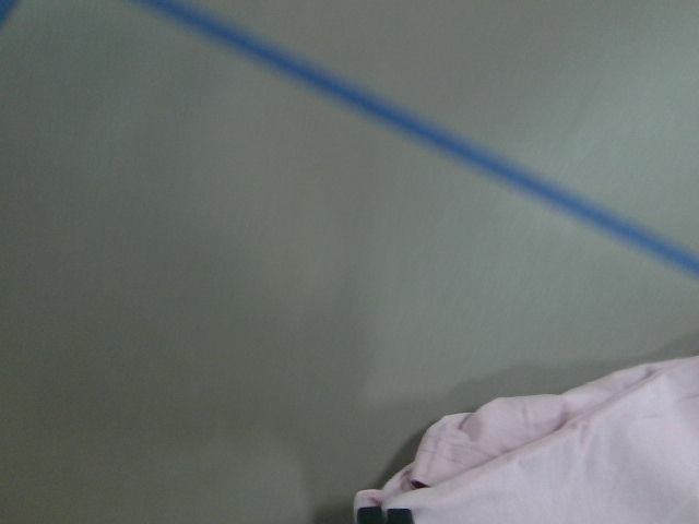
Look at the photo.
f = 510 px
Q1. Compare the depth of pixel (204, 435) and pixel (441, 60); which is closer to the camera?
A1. Pixel (204, 435).

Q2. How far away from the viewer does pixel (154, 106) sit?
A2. 22.1 centimetres.

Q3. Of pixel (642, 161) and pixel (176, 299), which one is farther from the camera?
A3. Pixel (642, 161).

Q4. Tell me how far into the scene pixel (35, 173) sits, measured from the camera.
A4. 20.7 centimetres.

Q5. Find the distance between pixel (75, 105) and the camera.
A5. 21.5 centimetres.

